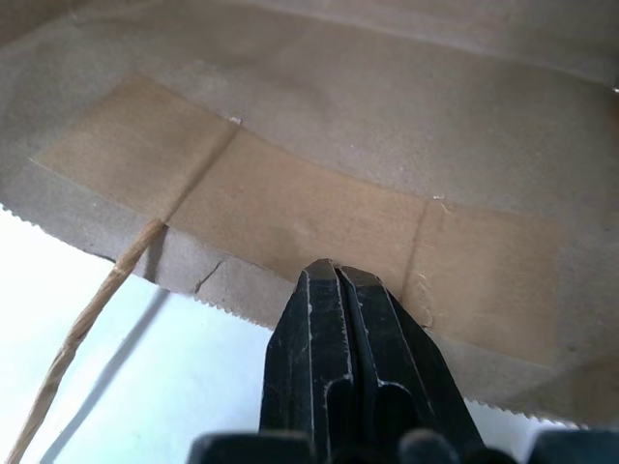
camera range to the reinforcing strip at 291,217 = 11.5 cm
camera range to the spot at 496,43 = 14.4 cm
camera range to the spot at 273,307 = 10.4 cm
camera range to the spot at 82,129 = 12.3 cm
